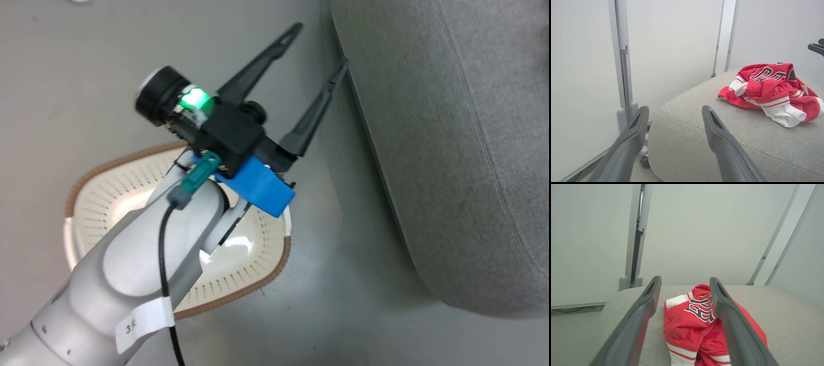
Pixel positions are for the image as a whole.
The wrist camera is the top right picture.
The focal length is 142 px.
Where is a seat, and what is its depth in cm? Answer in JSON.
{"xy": [687, 154], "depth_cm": 35.9}
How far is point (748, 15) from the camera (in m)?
1.120
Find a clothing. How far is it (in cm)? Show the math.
Position in the image: (772, 89)
Edges: (767, 116), (790, 63)
Size in the image = sqrt((790 - 767)**2 + (116 - 63)**2) = 58 px
Physical size ~ 13.8 cm
Distance from the camera = focal length * physical size / size in the image = 142 * 13.8 / 58 = 33.8 cm
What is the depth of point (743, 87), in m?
0.379
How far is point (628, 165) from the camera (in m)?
0.070
